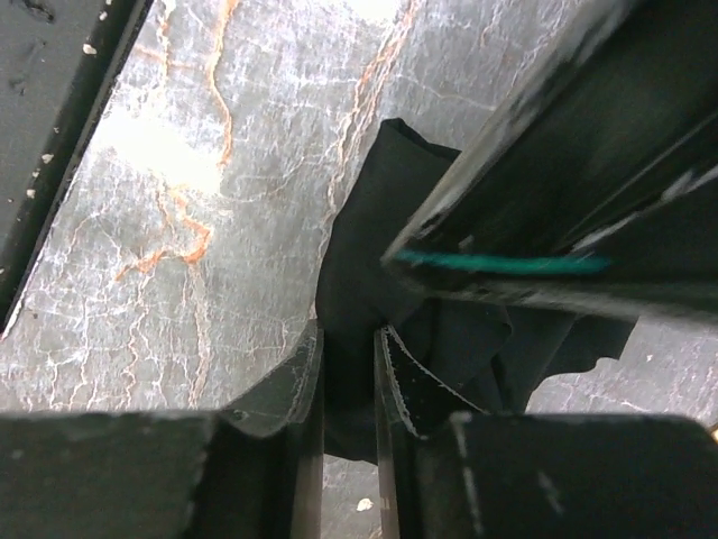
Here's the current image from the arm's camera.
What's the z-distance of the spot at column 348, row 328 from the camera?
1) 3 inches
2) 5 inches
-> 2
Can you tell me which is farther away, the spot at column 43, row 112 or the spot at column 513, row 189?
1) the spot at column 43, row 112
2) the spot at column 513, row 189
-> 1
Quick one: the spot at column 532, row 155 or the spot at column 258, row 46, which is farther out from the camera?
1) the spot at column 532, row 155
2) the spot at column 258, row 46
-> 2
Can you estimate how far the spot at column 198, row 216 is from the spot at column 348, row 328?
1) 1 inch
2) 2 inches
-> 2
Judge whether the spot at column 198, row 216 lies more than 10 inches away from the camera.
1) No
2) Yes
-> 1
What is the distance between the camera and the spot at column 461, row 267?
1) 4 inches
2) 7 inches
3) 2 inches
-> 1
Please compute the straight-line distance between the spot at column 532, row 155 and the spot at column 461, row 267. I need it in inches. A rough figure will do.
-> 1 inch
